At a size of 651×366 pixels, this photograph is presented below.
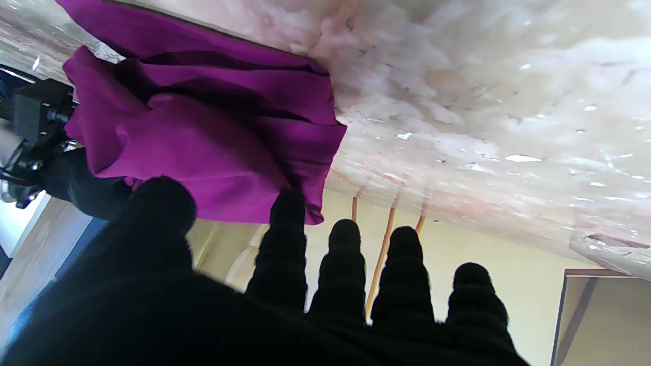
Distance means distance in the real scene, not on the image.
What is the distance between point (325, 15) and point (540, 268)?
51.9 centimetres

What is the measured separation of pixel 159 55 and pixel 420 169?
0.215 meters

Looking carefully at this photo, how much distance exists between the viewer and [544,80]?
10.1 cm

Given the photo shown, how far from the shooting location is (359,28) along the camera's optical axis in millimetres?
110

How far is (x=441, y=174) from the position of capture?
247mm

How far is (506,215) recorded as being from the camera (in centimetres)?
30.6

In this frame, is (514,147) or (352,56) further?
(514,147)

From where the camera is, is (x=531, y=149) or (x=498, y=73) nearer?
(x=498, y=73)

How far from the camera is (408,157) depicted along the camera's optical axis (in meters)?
0.233

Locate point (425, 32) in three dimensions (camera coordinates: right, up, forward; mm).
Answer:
(35, 53, 100)

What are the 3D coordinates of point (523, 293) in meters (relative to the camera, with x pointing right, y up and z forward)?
(0.319, -0.186, 0.450)

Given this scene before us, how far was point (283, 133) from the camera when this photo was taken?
0.184 meters

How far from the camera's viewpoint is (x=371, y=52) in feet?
0.396

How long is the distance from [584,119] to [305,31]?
0.123 m

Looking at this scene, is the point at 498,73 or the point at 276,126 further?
the point at 276,126

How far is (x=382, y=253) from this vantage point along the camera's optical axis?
1.932 feet

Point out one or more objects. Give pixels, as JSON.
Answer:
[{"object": "shorts", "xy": [203, 132]}]

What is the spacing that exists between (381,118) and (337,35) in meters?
0.070
